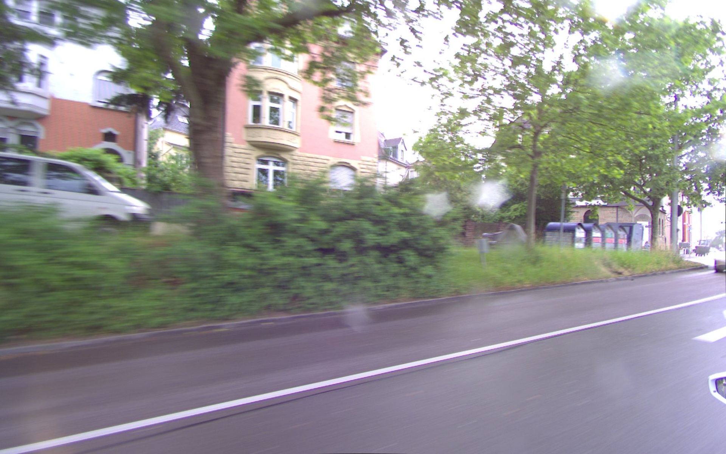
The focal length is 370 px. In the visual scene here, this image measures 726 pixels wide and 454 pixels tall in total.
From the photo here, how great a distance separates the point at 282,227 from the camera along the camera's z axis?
6.87 m

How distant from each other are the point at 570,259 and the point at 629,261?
12.9ft

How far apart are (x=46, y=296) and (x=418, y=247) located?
6.88 m

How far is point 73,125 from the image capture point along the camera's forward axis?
19.3 meters

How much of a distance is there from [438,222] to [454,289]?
165 cm

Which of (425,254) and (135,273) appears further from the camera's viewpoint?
(425,254)

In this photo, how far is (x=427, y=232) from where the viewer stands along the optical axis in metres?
8.38

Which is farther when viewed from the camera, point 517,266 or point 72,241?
point 517,266

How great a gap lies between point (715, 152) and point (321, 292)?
21.6 m

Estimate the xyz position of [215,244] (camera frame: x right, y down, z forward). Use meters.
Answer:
(-2.78, 0.25, 6.89)

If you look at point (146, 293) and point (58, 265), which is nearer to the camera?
point (58, 265)

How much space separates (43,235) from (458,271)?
327 inches

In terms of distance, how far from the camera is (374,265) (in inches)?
315

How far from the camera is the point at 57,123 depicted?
62.2 feet

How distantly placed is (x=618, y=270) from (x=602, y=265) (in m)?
0.57

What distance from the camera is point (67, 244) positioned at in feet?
18.2

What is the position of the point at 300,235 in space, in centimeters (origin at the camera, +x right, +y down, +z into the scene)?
(-126, 11, 717)

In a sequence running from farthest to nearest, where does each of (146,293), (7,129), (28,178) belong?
(7,129)
(28,178)
(146,293)

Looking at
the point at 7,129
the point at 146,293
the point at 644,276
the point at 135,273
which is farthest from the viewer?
the point at 7,129

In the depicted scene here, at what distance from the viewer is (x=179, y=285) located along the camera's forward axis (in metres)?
5.94

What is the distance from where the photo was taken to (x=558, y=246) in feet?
48.8

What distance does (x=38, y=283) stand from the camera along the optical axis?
16.7 ft

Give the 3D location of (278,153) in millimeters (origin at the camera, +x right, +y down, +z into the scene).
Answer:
(-5022, -4195, 21315)
